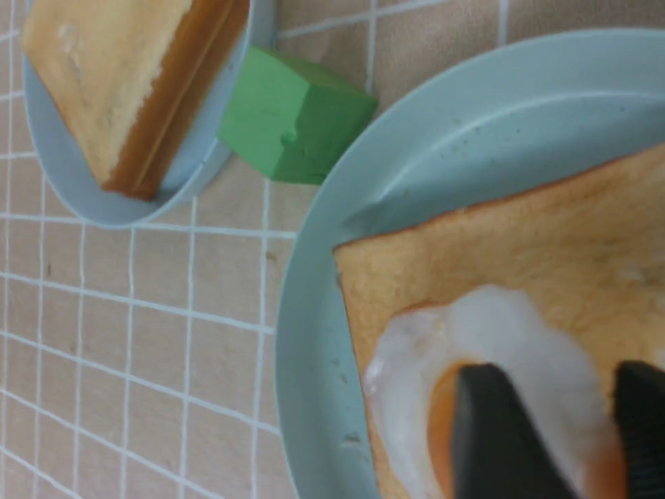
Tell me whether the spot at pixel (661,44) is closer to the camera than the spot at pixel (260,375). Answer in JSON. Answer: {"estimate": true}
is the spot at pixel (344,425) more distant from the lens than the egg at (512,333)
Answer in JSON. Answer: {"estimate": true}
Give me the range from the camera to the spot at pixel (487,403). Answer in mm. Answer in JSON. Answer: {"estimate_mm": 98}
